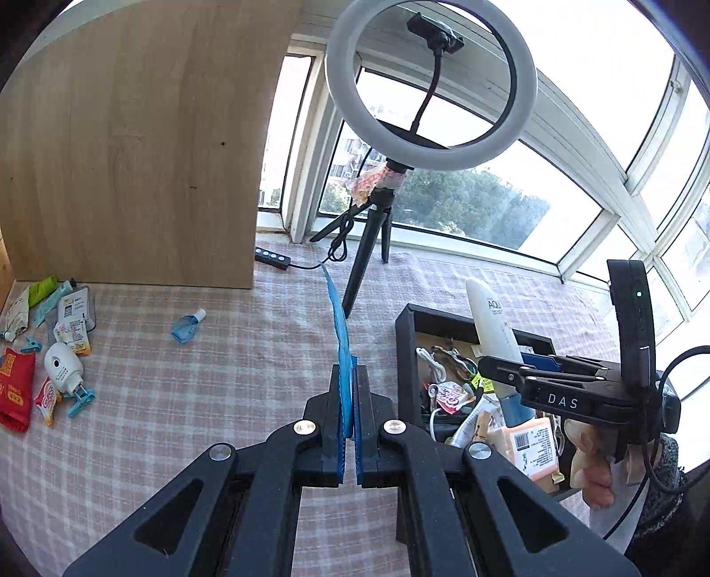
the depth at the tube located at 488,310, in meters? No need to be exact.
The tube located at 488,310 sits about 0.22 m away.
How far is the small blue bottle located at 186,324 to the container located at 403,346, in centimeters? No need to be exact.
My estimate is 29 cm.
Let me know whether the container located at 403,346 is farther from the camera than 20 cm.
yes
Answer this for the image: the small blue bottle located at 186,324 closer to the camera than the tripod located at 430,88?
no
